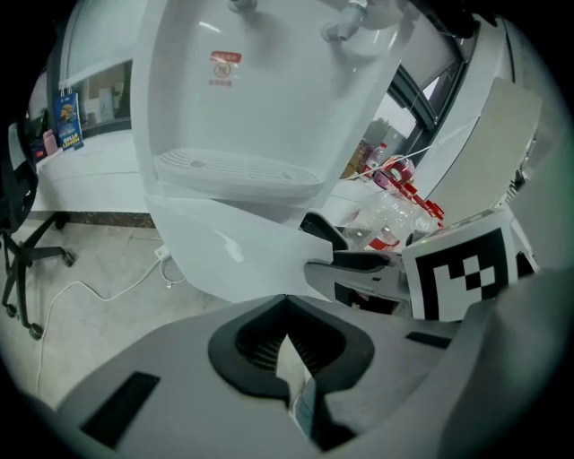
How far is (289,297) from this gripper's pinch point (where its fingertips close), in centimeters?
1.1

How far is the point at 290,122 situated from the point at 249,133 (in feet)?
0.182

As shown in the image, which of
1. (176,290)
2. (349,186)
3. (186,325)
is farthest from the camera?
(349,186)

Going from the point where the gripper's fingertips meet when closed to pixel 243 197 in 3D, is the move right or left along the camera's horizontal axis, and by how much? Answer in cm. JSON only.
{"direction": "left", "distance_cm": 6.8}

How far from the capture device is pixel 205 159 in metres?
0.142

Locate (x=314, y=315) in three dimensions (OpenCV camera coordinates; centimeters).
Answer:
(1.8, 5.2, 7.4)

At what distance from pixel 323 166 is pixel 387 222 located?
65.6 cm

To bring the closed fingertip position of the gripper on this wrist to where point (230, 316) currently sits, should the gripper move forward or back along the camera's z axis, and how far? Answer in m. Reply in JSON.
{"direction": "back", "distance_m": 0.039}

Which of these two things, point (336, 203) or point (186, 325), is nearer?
point (186, 325)

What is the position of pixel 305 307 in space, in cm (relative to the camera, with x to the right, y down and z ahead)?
(1.4, 5.2, 8.4)

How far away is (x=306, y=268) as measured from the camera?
6.66 inches

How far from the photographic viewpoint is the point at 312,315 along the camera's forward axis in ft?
0.245

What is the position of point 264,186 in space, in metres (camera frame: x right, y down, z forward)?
(-0.026, -0.053, 0.157)

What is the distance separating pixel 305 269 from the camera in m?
0.172

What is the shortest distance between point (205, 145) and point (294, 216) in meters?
0.218

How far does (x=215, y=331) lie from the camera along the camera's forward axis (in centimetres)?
5.6

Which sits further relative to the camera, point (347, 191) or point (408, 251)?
point (347, 191)

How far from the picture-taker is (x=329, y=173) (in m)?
0.199

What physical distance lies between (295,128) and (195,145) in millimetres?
137

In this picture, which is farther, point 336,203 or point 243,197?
point 336,203

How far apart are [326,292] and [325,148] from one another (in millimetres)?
198

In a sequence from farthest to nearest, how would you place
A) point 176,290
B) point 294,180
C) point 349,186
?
point 349,186
point 176,290
point 294,180

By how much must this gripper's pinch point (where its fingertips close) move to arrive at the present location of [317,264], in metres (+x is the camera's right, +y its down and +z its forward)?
(0.030, -0.013, 0.048)

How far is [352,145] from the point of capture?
166 mm

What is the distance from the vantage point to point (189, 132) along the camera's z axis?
12.9 cm

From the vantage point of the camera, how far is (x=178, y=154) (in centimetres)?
13.2

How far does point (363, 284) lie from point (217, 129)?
233mm
